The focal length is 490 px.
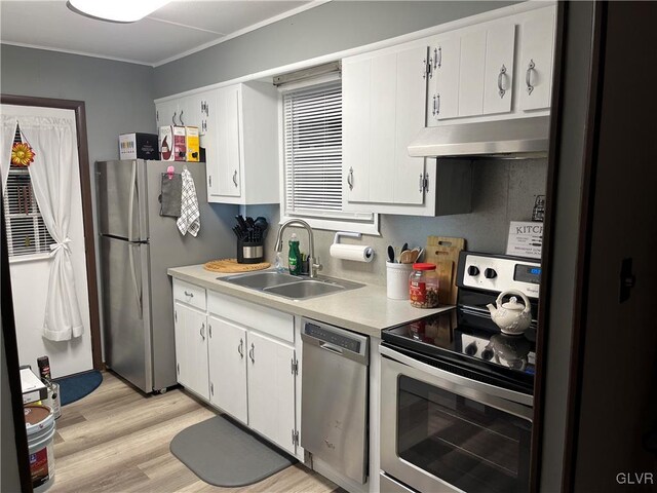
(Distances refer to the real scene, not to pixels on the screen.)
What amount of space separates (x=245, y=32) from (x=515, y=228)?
2135 millimetres

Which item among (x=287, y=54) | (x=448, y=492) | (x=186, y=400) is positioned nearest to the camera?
(x=448, y=492)

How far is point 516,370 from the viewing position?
156cm

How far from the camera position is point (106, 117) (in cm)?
383

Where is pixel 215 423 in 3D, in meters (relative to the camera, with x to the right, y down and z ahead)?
(-0.72, 1.12, 3.07)

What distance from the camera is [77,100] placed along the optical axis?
12.1ft

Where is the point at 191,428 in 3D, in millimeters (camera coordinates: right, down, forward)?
(-847, 1126, 3008)

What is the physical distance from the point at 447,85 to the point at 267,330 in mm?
1515

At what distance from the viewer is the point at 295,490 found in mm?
2416

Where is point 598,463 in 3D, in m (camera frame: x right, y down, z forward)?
(0.64, 0.52, 1.16)

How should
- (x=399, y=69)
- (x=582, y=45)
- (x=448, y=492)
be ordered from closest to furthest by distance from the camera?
(x=582, y=45) → (x=448, y=492) → (x=399, y=69)

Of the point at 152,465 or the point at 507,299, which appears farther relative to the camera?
the point at 152,465

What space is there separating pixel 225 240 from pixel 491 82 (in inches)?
92.3

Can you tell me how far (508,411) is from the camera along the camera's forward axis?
158cm

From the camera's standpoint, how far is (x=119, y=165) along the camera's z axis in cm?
338

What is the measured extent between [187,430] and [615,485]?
241cm

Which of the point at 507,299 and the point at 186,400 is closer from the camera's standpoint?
the point at 507,299

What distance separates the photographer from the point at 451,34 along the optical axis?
6.73 ft

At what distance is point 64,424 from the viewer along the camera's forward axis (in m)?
3.09

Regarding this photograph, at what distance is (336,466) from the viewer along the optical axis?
90.7 inches

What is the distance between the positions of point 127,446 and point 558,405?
2.58 meters

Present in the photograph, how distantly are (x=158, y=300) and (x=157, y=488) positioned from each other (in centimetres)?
131

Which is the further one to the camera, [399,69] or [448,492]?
[399,69]
